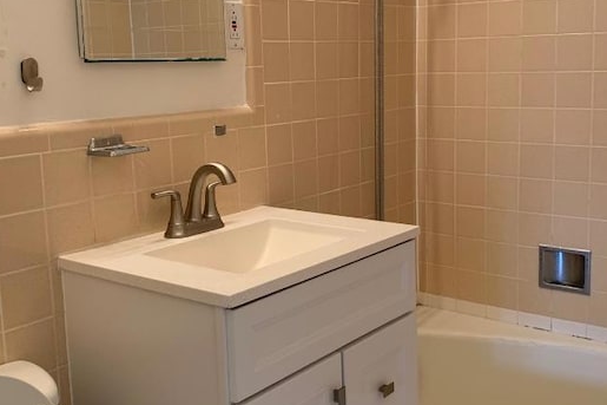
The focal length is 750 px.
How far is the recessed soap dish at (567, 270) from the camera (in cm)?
238.3
